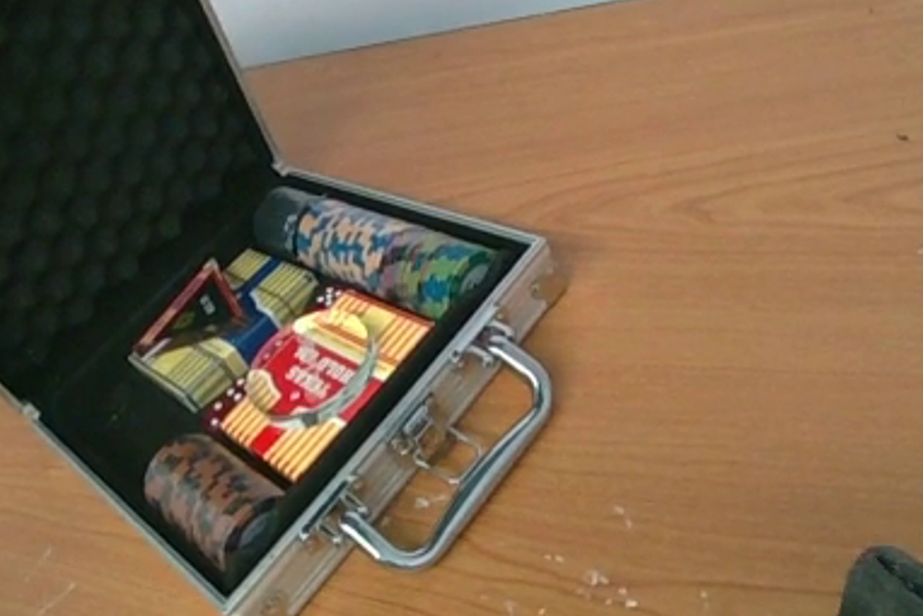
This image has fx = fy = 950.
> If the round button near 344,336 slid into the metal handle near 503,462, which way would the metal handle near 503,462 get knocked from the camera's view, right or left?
Right
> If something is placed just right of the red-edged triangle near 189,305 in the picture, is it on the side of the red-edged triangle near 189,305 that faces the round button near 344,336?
Yes
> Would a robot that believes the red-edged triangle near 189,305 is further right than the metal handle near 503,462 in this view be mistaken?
Yes
